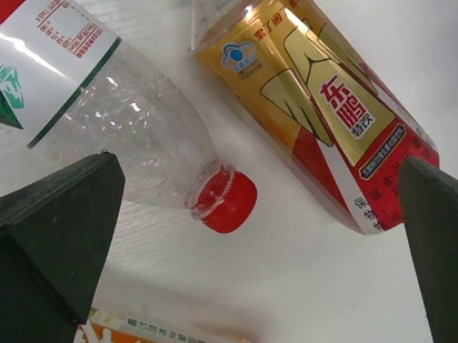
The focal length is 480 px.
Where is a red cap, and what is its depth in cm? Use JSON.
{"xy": [229, 189], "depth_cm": 23.8}
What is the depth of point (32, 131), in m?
0.19
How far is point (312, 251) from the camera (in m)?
0.31
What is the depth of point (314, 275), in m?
0.31
